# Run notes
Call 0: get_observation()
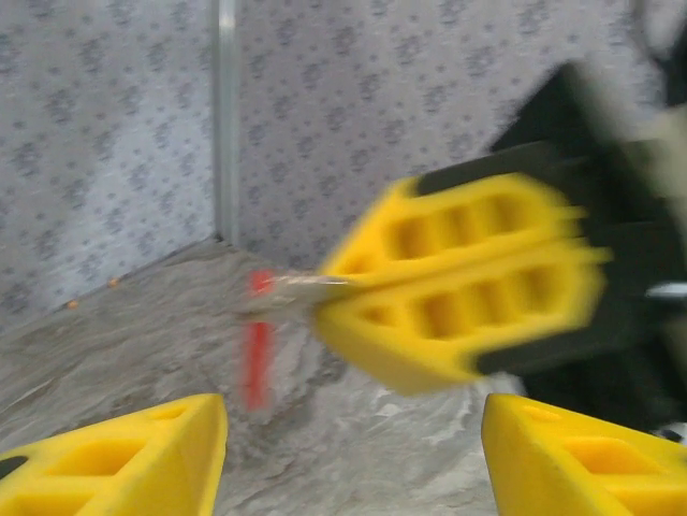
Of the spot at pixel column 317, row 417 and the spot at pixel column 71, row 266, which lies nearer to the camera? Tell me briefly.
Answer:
Closer: the spot at pixel column 317, row 417
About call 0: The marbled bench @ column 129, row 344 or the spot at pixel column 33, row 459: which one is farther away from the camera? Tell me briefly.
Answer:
The marbled bench @ column 129, row 344.
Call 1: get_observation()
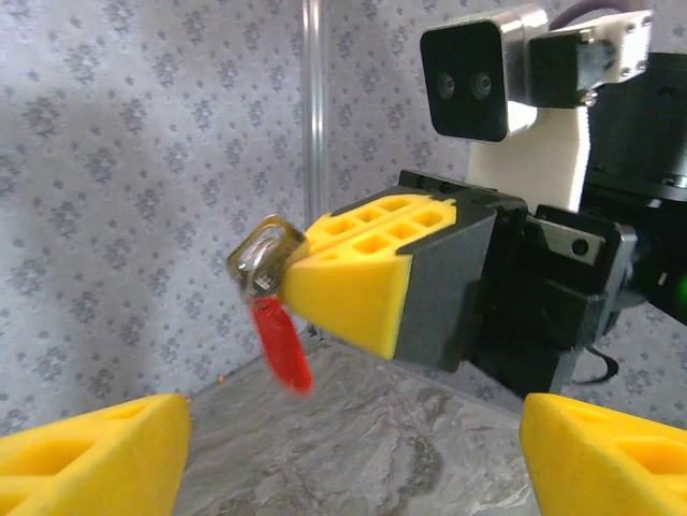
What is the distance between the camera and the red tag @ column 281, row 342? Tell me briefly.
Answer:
140 mm.
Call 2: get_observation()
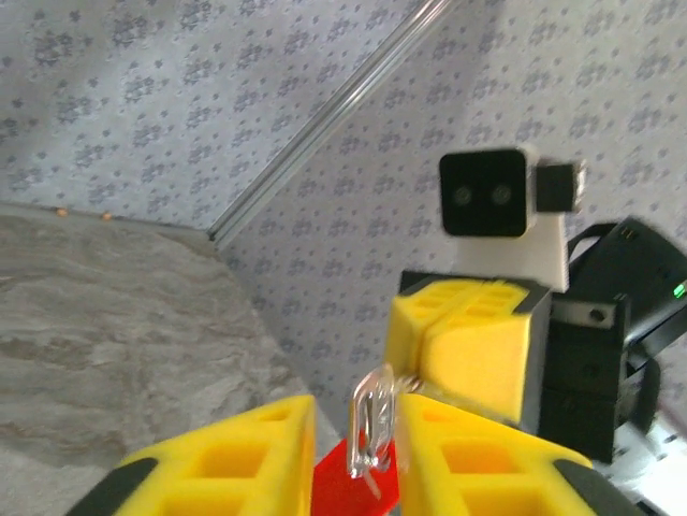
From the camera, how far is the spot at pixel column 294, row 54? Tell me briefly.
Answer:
Maybe 713 mm.
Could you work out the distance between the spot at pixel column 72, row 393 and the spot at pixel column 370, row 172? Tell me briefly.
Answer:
roughly 627 mm
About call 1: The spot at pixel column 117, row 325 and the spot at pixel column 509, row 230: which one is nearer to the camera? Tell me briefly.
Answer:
The spot at pixel column 509, row 230.
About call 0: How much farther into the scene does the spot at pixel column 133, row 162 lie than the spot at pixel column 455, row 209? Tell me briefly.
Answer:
Roughly 620 mm.
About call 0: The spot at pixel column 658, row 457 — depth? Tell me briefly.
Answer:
It's roughly 63 mm from the lens.
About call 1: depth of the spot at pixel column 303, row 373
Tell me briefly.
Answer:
Its depth is about 150 mm.
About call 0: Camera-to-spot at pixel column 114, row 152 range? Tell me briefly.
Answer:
It's roughly 682 mm from the lens.
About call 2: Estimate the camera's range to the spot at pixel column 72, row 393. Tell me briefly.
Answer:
465 mm, roughly.
